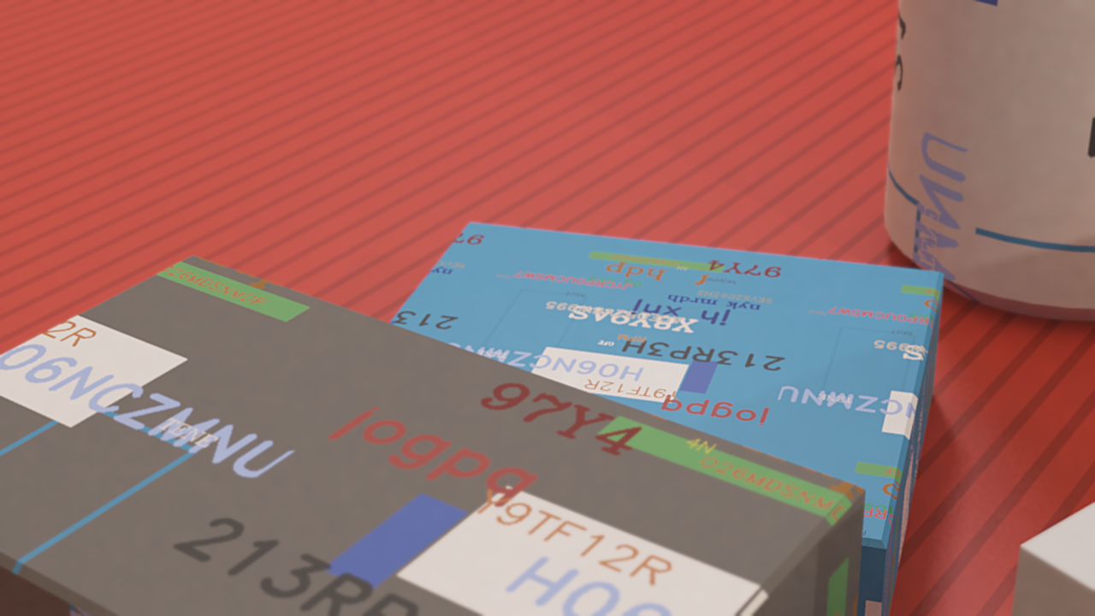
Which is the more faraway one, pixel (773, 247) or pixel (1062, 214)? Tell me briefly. Comparing pixel (1062, 214) and pixel (773, 247), the more distant object is pixel (773, 247).
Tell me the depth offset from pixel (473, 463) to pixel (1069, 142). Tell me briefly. Taking pixel (473, 463) as the reference, pixel (1069, 142) is farther away by 12.5 centimetres.
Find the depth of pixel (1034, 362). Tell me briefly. The camera sees pixel (1034, 362) at a depth of 30.0 centimetres.
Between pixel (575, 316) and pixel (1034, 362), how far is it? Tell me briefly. The straight-line distance between pixel (1034, 362) and pixel (575, 316) is 9.1 centimetres.
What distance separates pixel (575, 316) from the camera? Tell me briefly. Pixel (575, 316) appears at a camera distance of 27.0 centimetres.
